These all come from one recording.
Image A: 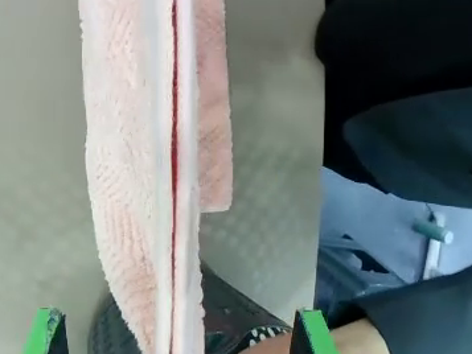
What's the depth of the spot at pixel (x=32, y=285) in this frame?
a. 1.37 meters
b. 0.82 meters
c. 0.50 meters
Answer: c.
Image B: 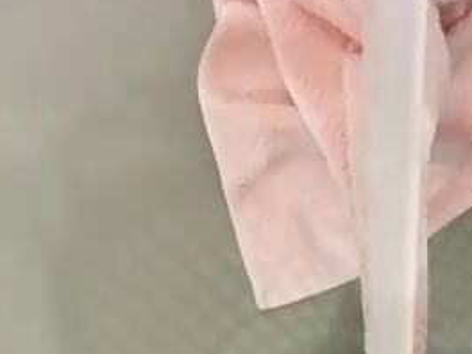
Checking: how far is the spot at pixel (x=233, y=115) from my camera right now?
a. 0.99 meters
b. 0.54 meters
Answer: b.
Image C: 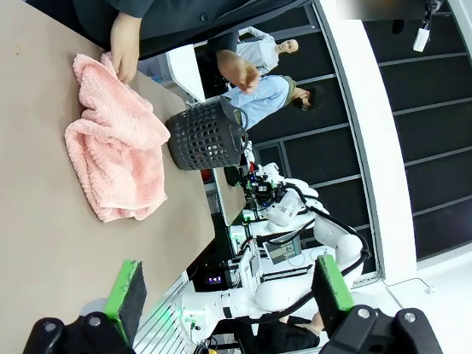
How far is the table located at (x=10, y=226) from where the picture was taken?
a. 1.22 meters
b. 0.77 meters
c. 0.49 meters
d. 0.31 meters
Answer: d.
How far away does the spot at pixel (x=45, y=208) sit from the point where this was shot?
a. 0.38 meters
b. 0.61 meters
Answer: a.
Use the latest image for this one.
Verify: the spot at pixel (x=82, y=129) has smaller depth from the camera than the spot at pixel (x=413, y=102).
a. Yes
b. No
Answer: a.
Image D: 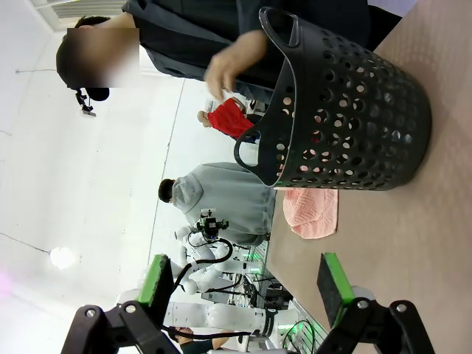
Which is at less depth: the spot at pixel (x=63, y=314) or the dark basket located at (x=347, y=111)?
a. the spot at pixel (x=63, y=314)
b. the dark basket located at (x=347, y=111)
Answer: b.
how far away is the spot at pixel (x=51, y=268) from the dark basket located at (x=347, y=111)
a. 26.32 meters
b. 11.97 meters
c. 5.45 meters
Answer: c.
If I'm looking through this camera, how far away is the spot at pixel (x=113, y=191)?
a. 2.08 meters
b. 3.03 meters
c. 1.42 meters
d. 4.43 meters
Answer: d.
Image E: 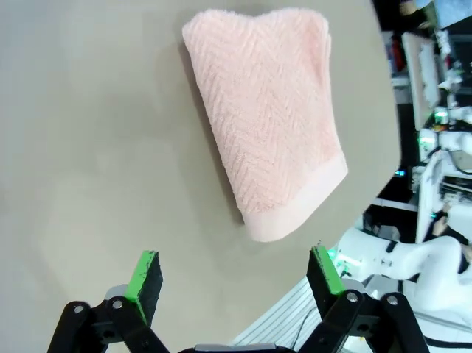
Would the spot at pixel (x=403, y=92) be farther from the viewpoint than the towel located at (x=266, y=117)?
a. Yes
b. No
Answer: a.
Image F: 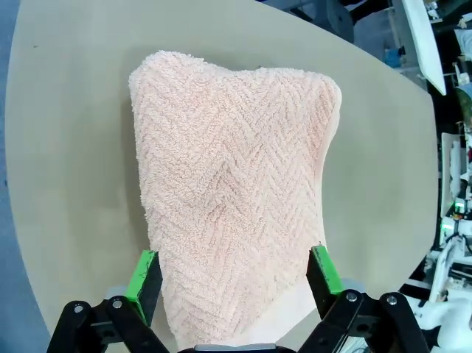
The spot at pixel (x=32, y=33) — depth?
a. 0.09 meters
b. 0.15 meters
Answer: b.
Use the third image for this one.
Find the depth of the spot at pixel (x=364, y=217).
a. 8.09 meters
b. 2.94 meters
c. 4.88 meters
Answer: c.
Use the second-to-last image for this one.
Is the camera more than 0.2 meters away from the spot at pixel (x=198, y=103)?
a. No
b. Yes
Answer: b.
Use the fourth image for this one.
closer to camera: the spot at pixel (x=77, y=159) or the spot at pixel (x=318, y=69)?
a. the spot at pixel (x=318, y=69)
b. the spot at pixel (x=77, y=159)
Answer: a.
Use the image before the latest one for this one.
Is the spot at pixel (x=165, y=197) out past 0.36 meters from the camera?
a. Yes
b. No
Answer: b.
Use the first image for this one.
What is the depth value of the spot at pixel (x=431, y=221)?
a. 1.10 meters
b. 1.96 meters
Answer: b.
